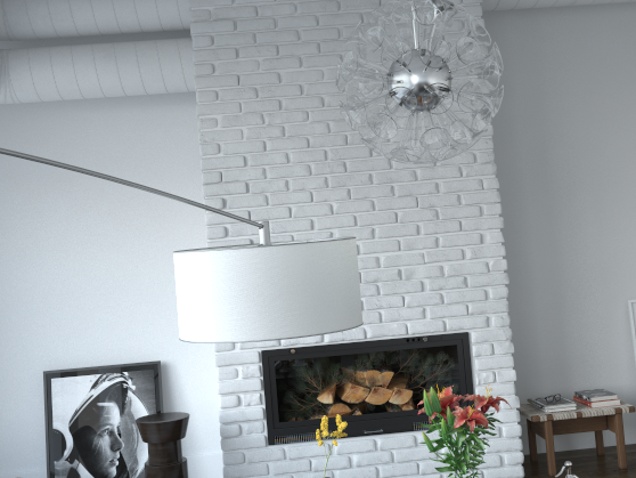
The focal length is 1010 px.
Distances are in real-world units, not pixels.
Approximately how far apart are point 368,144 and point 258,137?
2.30 metres

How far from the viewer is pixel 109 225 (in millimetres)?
6091

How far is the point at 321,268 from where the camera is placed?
2216 millimetres

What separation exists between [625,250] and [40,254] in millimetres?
3599

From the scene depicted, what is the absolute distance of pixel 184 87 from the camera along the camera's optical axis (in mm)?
5728

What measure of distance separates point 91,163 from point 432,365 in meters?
2.34

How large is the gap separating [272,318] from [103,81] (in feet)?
12.4

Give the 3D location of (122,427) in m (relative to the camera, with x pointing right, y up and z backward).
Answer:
(-1.15, -1.10, -6.00)

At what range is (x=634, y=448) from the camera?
6.24 metres

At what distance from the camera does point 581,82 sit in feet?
20.8

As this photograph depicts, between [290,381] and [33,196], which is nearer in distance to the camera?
[290,381]

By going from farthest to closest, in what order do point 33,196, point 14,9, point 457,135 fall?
point 33,196, point 14,9, point 457,135

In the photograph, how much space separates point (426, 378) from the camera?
5675 mm

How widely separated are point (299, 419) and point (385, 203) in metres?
1.27

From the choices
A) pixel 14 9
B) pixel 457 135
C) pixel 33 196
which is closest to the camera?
pixel 457 135

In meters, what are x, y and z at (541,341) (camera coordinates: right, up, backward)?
(1.39, -0.63, -6.33)

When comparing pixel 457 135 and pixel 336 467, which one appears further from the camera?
pixel 336 467

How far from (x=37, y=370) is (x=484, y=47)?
3.23m

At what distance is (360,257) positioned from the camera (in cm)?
564

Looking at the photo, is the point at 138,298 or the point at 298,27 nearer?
the point at 298,27

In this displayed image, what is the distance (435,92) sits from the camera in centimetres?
312

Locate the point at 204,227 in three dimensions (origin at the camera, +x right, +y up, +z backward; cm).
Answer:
(-69, 7, -614)

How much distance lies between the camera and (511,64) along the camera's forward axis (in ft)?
20.7
